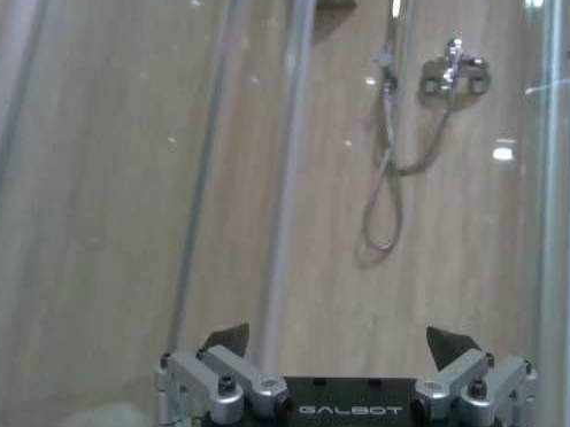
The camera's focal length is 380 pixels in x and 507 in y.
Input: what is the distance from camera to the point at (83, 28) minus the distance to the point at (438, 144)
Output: -564 mm
